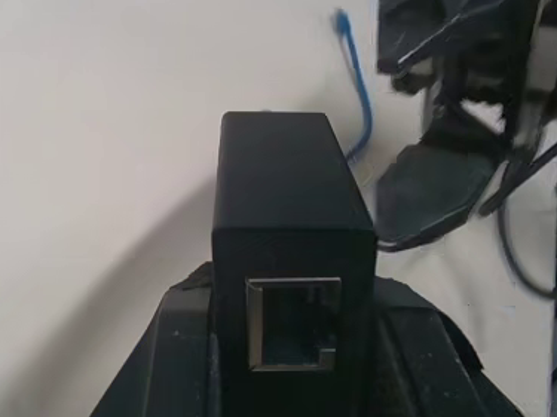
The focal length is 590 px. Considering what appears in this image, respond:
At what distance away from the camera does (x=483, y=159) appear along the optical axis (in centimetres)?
19.5

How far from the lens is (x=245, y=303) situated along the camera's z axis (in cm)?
7.3

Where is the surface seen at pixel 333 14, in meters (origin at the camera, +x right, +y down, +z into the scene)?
(0.047, -0.170, 0.525)

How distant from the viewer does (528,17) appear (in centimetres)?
16.9

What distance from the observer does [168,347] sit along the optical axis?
0.231ft

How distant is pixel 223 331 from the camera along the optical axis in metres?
0.074

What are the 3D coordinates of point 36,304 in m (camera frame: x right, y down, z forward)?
(-0.077, 0.031, 0.180)

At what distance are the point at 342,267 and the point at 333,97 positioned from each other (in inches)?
13.33

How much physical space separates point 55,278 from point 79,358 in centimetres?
3.1

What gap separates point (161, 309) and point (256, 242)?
0.66 inches

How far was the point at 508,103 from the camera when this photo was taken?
189mm

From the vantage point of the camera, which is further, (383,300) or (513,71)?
(513,71)

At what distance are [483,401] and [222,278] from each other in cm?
3.3

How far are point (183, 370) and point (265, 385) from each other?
0.014 m

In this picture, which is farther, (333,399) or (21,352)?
(21,352)

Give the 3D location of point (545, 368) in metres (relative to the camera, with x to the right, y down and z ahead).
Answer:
(0.130, 0.079, 0.293)

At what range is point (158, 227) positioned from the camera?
9.14 inches

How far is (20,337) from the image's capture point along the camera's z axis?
17.0 centimetres

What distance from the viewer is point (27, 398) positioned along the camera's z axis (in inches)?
6.24
